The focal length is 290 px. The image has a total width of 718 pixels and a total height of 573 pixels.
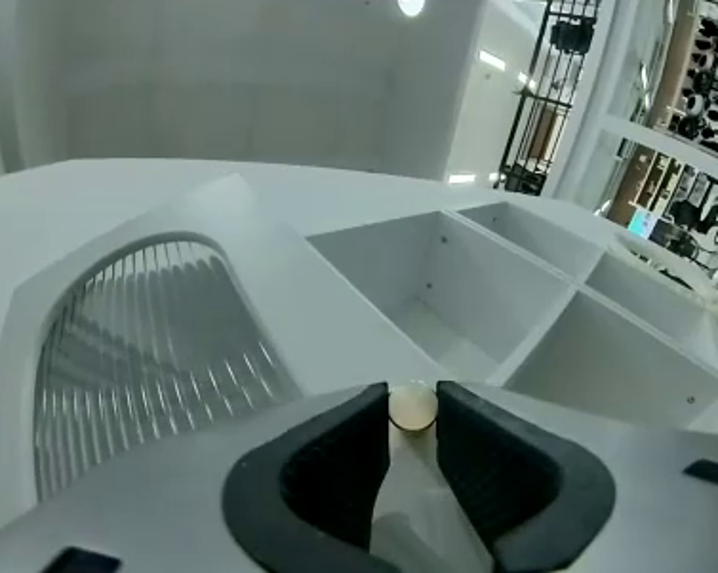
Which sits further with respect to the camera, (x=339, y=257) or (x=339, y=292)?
(x=339, y=257)

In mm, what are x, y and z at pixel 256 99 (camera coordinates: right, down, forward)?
(-1510, -2511, 3450)

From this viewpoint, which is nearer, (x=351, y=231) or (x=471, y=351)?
(x=351, y=231)

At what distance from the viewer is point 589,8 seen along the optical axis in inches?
83.14

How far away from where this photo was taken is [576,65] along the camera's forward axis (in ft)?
8.781

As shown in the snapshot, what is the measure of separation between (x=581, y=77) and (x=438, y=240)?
4003 mm

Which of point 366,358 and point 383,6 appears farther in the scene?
point 383,6

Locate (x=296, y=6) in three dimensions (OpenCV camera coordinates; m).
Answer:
(-1.012, -3.656, 2.809)

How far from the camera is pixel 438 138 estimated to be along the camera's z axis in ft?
16.289

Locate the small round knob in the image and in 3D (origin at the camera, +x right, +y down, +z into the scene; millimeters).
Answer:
[412, 410], at (18, 46, 101)

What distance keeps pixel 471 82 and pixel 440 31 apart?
3.564ft

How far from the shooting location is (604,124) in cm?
244.4

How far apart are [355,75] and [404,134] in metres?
1.459

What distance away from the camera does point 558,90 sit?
2993 millimetres

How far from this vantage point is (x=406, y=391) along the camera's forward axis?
103mm

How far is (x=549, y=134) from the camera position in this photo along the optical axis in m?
3.386

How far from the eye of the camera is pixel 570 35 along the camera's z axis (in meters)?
2.430
